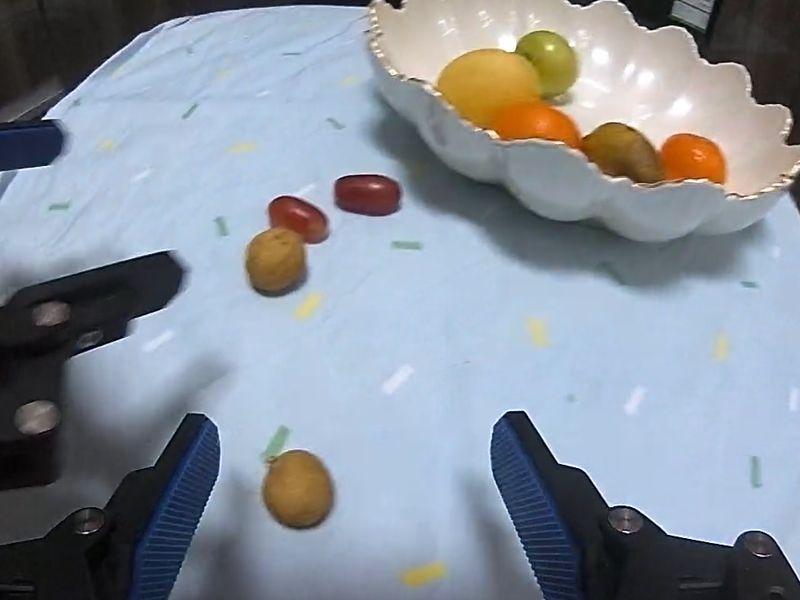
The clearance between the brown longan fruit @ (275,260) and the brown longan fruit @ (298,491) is 75 mm.
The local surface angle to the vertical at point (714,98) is 35 degrees.
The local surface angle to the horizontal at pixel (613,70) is 42 degrees.
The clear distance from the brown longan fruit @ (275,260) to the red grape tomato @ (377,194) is 45 mm.
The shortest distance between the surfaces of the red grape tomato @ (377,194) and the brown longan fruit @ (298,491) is 131 mm.
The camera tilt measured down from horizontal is 49 degrees.
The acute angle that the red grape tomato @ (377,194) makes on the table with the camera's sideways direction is 2 degrees.
